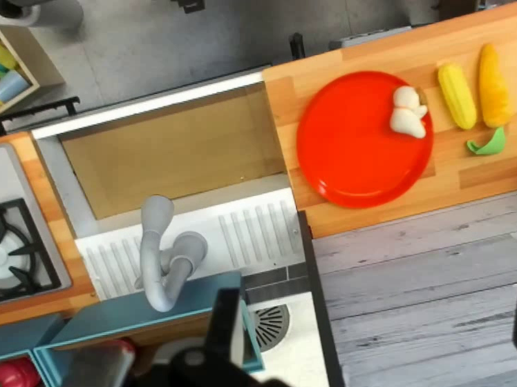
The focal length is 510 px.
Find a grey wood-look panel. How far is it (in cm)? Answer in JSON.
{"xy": [434, 304], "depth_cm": 50.2}
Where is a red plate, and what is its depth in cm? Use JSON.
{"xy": [356, 151], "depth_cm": 66.9}
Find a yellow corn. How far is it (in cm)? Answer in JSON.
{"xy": [457, 96], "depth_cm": 63.1}
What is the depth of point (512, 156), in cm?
67.9
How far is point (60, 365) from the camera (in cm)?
66.8
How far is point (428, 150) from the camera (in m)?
0.664
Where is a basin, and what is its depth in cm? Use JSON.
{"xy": [163, 159], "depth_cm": 78.8}
